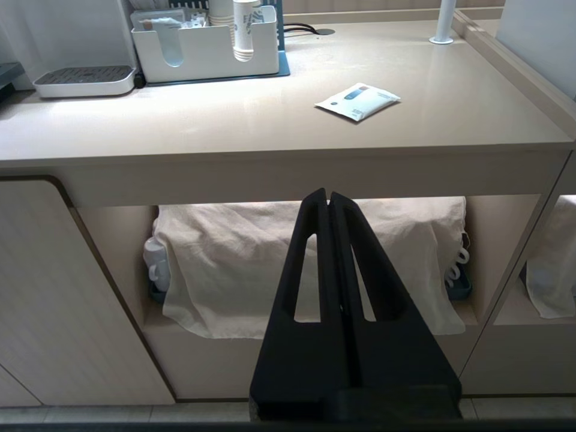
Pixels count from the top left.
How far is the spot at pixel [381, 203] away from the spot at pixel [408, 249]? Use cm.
roughly 12.3 centimetres
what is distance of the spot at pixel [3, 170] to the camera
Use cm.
roughly 61.3 centimetres
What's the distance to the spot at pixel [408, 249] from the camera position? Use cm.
roughly 85.6 centimetres
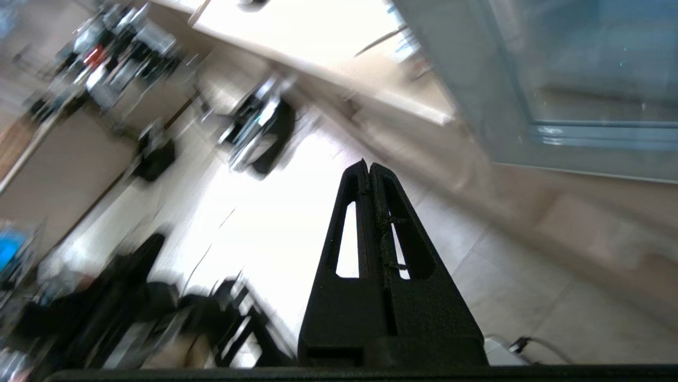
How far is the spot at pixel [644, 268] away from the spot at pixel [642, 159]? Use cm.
roughly 48.2 centimetres
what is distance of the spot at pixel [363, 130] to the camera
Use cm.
roughly 132.7 centimetres
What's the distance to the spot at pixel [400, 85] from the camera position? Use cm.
roughly 64.6 centimetres
